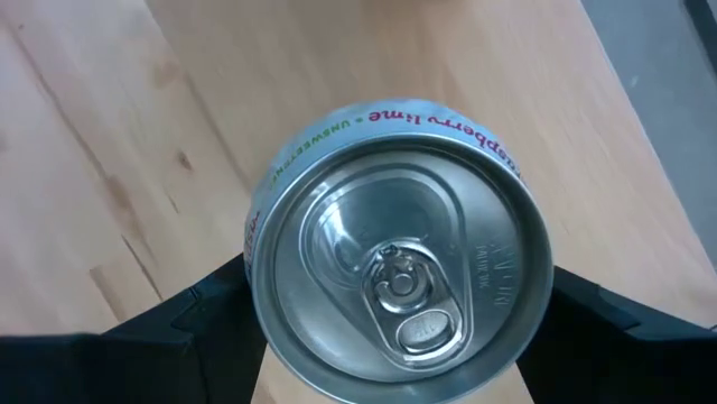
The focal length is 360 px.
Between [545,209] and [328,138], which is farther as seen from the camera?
[545,209]

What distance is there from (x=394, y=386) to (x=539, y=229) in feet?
0.147

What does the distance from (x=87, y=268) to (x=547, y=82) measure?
395 millimetres

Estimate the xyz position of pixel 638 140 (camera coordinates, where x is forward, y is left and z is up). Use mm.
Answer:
(192, -150, 32)

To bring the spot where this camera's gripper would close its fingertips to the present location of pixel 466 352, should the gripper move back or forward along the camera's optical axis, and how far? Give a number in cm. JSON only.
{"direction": "back", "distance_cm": 3.1}

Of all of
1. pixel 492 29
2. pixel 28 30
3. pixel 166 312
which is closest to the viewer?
pixel 166 312

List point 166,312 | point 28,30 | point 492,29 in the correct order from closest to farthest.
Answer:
1. point 166,312
2. point 492,29
3. point 28,30

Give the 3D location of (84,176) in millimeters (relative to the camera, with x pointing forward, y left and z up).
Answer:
(328, 246, 22)

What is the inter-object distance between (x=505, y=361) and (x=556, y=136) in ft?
0.499

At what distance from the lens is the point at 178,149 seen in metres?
0.329

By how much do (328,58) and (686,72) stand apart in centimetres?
131.7

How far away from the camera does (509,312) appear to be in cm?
7.6

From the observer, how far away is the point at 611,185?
0.193 meters

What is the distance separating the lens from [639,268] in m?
0.197

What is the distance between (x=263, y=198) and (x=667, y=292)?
0.760 ft

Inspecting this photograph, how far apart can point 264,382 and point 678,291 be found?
32.5cm

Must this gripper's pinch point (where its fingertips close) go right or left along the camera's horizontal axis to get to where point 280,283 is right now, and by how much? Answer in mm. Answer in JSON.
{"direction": "left", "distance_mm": 26}

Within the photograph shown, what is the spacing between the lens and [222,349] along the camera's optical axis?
69mm

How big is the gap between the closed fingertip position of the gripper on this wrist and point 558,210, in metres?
0.129

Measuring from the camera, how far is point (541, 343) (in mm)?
80

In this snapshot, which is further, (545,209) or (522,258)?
(545,209)

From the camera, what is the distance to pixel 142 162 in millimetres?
329

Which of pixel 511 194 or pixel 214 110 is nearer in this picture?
pixel 511 194

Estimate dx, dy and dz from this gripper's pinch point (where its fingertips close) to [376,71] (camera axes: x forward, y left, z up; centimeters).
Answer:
(7.7, 0.0, 8.5)

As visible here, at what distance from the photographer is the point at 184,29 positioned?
32.4cm

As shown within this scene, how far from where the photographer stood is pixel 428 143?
6.8 centimetres

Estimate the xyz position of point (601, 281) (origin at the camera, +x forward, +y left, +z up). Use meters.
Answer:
(0.197, -0.133, -0.043)
